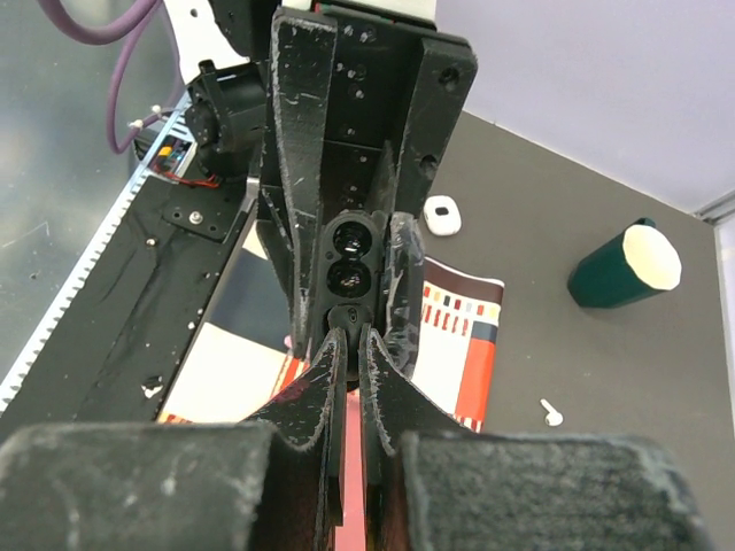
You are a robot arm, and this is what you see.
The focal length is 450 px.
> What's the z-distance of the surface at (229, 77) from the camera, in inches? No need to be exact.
15 inches.
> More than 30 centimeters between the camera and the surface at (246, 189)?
Yes.
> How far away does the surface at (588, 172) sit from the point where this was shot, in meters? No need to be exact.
0.72 meters.
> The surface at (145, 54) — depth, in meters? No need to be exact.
0.56 meters.
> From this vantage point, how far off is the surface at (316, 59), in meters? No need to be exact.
0.16 meters.
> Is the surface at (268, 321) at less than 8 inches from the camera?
No.
